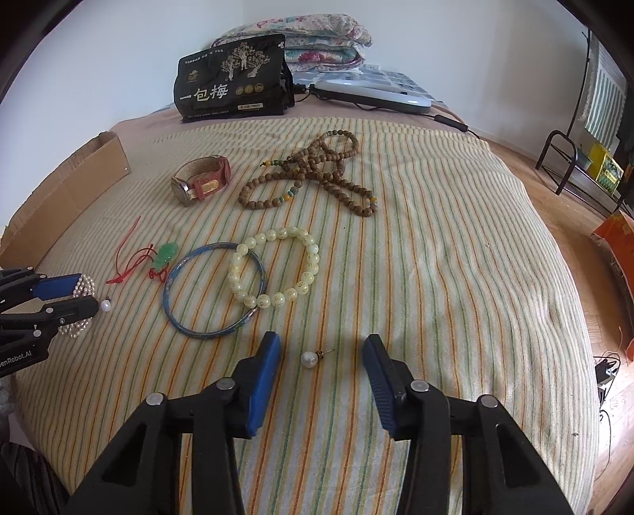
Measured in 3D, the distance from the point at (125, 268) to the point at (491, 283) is 28 cm.
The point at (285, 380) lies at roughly 11 cm from the camera.
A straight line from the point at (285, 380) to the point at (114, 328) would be 12 cm long.
